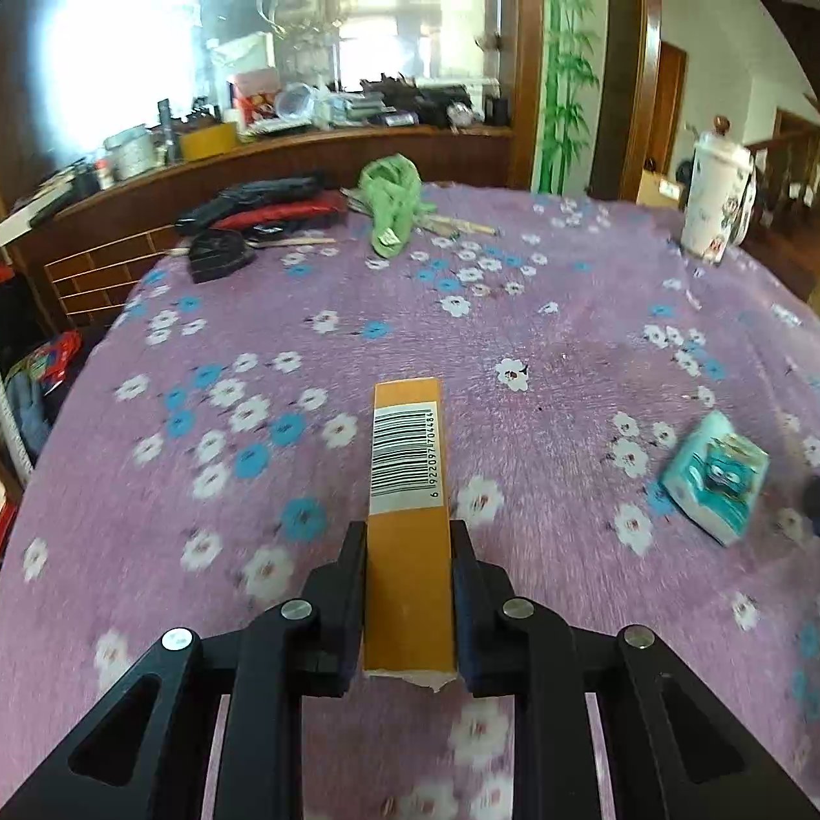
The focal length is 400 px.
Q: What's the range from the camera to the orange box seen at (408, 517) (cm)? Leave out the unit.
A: 11.0
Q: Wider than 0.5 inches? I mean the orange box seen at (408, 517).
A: yes
